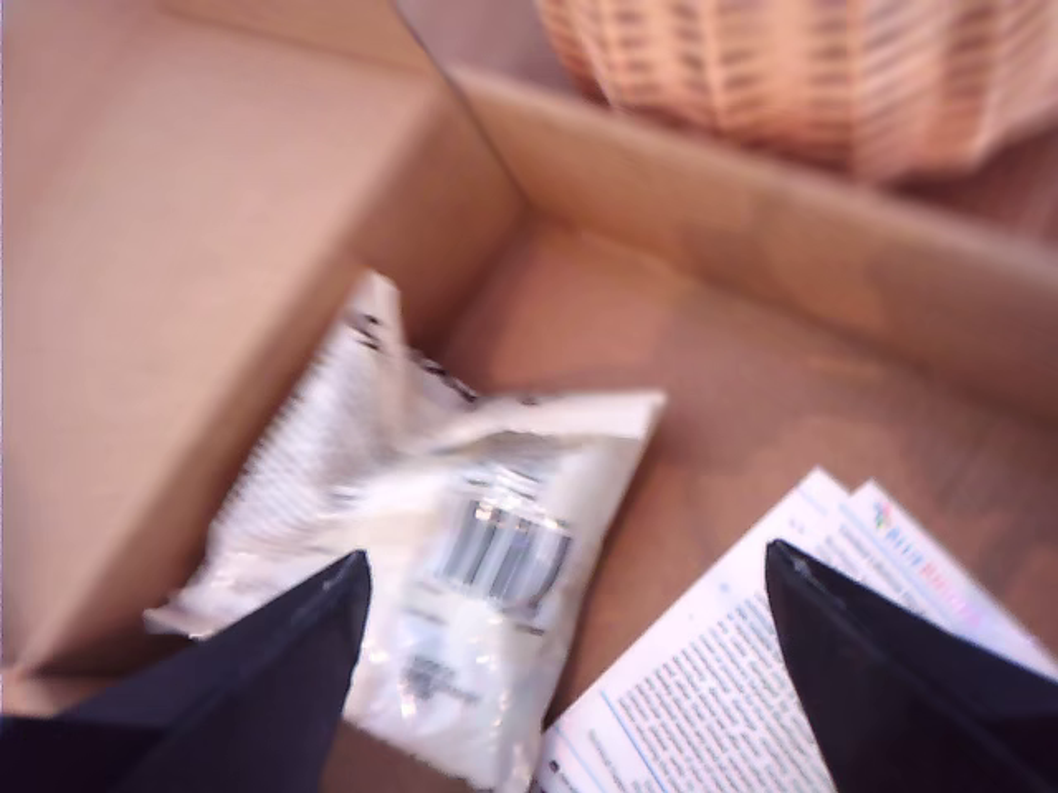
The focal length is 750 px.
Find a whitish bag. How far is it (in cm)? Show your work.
Location: (480, 503)
Opposite edges: (249, 458), (581, 595)
Size in the image = √((581 - 249)² + (595 - 458)²) = 359 px
Actual size ≈ 9.2 cm
Distance from the camera = focal length × actual size / size in the image = 750 × 9.2 / 359 = 19.2 cm
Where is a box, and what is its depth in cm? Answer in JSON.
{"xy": [200, 223], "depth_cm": 22.5}
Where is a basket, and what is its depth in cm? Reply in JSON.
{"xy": [876, 90], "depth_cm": 16.3}
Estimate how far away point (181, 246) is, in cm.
22.6
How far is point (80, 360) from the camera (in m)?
0.229
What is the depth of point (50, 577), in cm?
19.8
